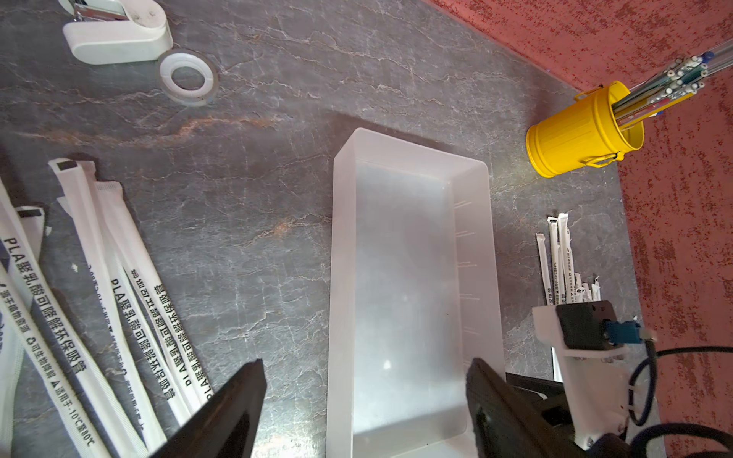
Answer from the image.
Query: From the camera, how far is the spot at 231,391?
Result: About 7.7 cm
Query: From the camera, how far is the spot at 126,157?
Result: About 20.4 cm
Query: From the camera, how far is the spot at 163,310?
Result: About 19.7 cm
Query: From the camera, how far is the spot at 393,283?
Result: About 28.3 cm
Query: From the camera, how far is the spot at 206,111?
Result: About 23.4 cm
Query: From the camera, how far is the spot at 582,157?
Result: About 38.8 cm
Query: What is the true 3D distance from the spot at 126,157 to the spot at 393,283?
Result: About 25.9 cm
